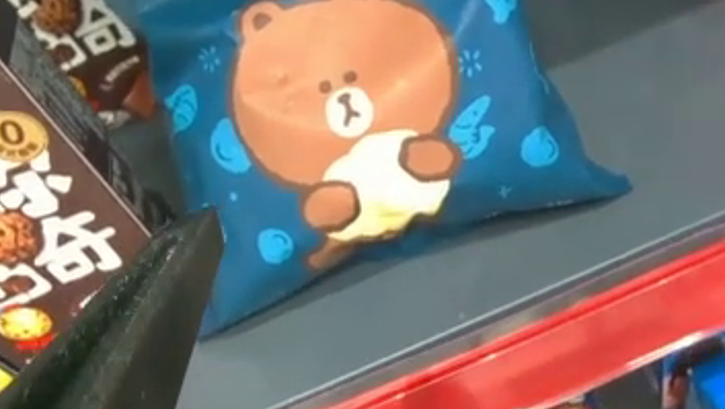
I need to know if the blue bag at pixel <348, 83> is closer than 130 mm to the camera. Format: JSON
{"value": false}

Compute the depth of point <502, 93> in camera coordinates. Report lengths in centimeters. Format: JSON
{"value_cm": 25.9}

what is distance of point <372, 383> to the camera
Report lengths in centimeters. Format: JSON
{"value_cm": 27.4}

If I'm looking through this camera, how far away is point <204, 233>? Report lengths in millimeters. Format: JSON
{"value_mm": 120}

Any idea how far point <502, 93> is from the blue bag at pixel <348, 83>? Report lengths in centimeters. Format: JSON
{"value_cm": 5.8}

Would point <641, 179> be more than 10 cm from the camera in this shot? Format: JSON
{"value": true}

